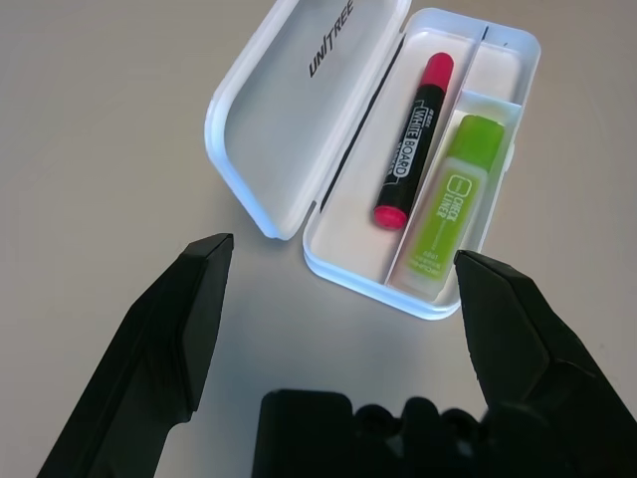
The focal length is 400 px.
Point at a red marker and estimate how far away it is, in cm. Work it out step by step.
Location: (399, 189)
Opposite edges: (401, 135), (430, 145)
Apparent size = sqrt((430 - 401)**2 + (145 - 135)**2) = 31 px
Physical size ~ 1.7 cm
Distance = focal length * physical size / apparent size = 400 * 1.7 / 31 = 21.9 cm
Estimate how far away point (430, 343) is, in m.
0.186
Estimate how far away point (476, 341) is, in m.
0.106
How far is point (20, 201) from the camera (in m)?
0.239
